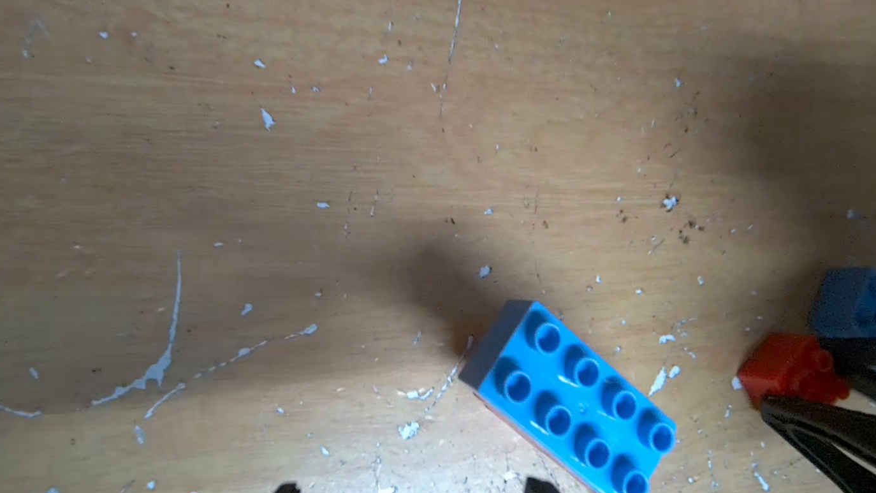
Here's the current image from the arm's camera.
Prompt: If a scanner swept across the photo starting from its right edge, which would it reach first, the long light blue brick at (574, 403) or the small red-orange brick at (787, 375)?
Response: The small red-orange brick

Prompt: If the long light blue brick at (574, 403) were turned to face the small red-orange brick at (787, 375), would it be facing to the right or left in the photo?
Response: Right

